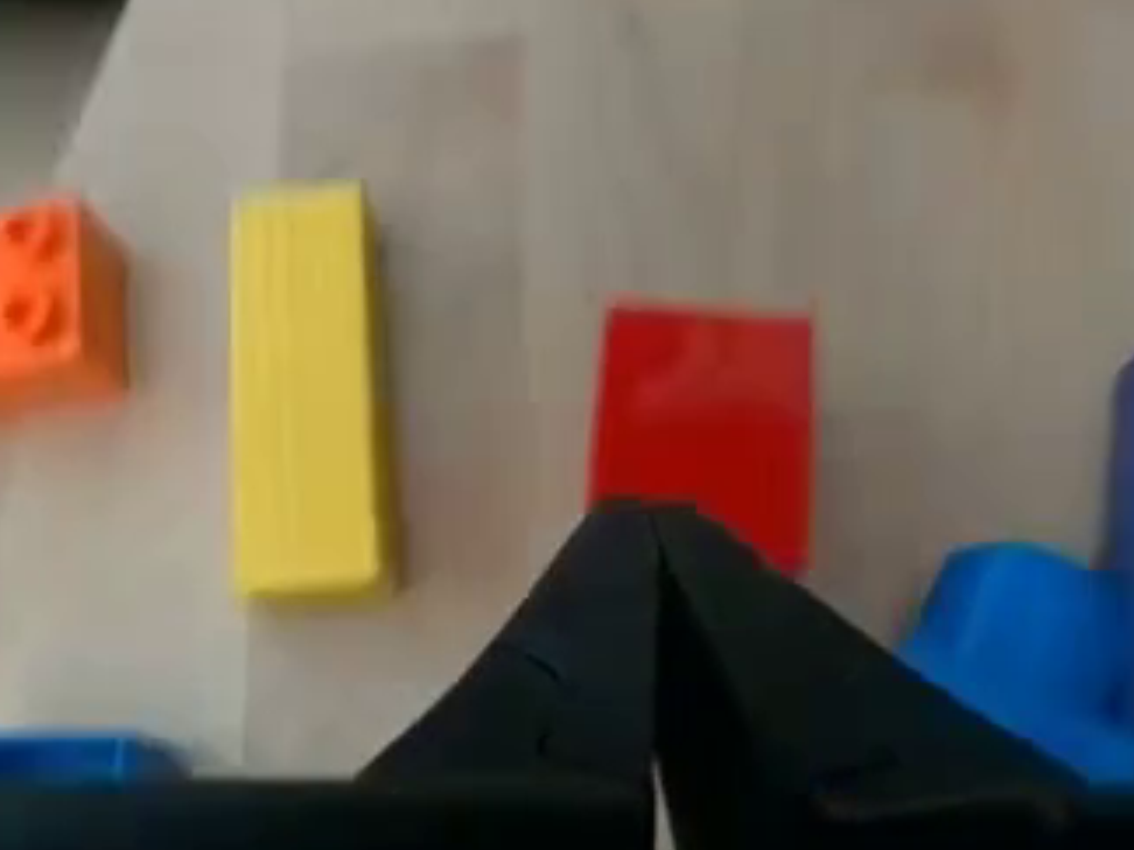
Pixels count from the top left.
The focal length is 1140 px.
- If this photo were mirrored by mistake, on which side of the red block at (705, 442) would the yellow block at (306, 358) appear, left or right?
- Right.
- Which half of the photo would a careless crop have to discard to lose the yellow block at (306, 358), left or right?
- Left.
